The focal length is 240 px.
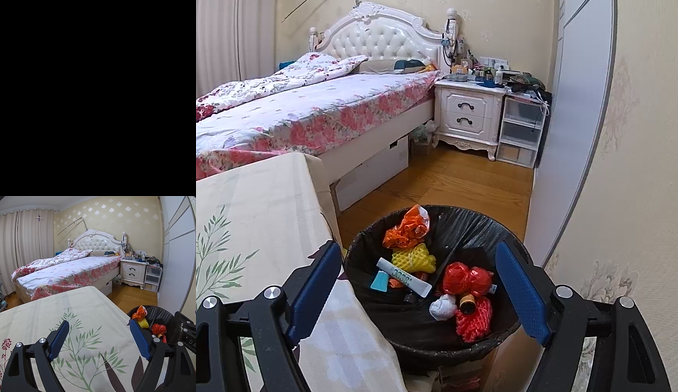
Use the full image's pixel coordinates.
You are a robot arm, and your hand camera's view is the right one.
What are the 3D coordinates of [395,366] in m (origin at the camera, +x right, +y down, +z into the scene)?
(-0.030, 0.137, 0.155)

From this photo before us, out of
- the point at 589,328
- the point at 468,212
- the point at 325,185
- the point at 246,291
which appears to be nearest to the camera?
the point at 589,328

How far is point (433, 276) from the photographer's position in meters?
0.381

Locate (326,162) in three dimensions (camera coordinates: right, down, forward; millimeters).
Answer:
(-484, -145, 964)

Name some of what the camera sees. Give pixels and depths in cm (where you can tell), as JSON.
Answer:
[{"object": "black-lined trash bin", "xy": [457, 227], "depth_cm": 41.8}, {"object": "orange wrapper", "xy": [407, 231], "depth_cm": 38.0}, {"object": "white tube", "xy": [405, 277], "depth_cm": 36.5}, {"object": "wardrobe", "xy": [574, 87]}, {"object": "yellow foam net", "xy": [413, 259]}, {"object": "white wad", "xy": [443, 307], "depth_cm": 34.3}]

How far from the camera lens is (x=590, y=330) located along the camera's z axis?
6.2 cm

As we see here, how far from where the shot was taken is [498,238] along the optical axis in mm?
387

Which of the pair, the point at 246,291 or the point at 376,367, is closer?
the point at 376,367

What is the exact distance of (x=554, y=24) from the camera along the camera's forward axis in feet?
4.717

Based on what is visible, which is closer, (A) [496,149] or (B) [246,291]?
(B) [246,291]

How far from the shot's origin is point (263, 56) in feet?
6.967

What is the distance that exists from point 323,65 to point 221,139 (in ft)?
6.065

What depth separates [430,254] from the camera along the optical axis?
0.411 m

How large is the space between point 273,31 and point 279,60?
1.498ft

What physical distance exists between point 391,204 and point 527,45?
67.14 inches

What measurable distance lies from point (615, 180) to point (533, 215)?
878 millimetres

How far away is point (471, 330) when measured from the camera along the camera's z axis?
0.310 meters

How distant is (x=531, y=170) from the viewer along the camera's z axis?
5.799 feet
